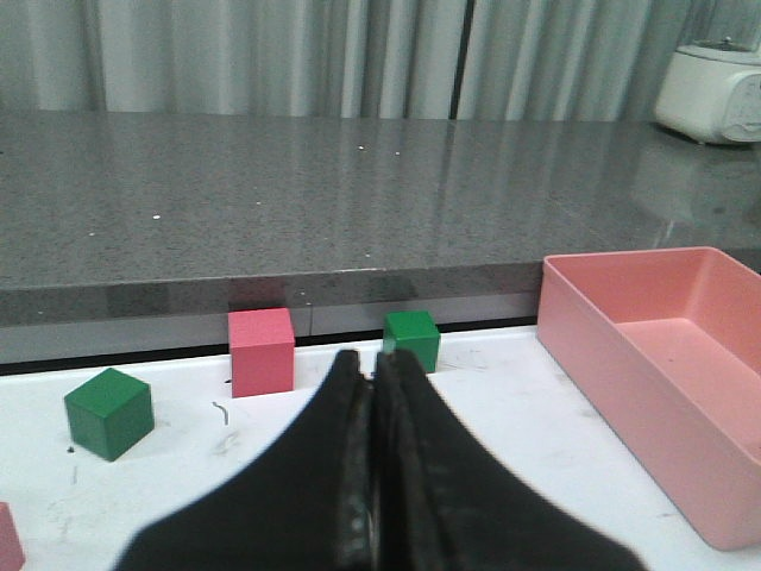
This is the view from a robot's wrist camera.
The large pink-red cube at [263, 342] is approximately 2 inches in width.
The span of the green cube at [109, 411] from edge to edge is 3 inches.
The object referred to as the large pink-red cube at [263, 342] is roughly 3 inches long.
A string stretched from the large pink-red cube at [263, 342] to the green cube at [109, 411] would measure 5 inches.
